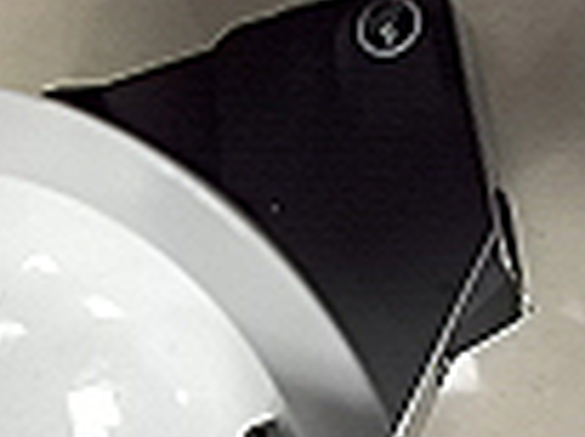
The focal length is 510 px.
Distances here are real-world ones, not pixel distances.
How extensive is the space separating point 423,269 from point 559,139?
37.5 cm

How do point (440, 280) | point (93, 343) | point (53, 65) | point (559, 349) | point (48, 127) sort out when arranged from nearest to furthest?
point (48, 127), point (93, 343), point (440, 280), point (559, 349), point (53, 65)

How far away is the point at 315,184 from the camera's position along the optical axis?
18.05 inches

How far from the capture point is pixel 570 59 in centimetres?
68.1

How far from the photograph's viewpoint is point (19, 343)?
0.513ft

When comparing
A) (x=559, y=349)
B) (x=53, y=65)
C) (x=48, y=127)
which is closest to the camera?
(x=48, y=127)

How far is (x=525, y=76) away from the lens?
2.280 feet

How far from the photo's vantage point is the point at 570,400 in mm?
669

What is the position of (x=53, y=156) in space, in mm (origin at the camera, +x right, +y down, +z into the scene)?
(-62, -16, 128)

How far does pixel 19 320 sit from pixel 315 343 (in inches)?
3.84

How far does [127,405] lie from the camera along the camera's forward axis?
0.517 ft

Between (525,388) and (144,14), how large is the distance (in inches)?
31.87

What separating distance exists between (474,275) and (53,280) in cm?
33.3

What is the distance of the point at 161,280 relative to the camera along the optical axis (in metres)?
0.14

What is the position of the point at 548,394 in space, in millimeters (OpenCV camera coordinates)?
(313, 219, 676)

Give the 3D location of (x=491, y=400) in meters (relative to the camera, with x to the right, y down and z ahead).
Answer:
(0.253, 0.235, 0.695)

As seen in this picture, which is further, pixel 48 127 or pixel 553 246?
pixel 553 246

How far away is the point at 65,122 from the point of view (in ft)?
0.40

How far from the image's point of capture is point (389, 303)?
42.2 centimetres

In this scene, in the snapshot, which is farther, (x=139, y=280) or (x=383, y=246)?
(x=383, y=246)

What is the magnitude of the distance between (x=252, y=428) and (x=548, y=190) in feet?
2.13

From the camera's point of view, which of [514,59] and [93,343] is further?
[514,59]

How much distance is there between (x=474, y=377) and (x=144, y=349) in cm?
63.9
